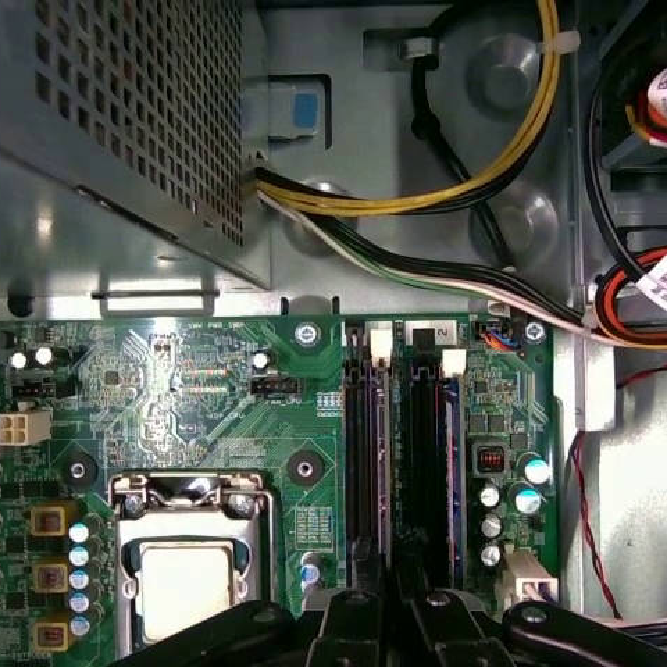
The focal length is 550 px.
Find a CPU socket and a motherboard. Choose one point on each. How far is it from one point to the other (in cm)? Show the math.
CPU socket: pixel (195, 531), depth ≈ 17.3 cm
Motherboard: pixel (127, 478), depth ≈ 17.6 cm
Difference across the image ≈ 2.8 cm
Depth difference = 17.6 - 17.3 = 0.3 cm
Total distance = sqrt(difference across the image^2 + depth difference^2) = sqrt(2.8^2 + 0.3^2) = 2.8 cm
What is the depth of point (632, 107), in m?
0.137
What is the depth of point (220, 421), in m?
0.179
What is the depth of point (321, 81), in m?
0.190
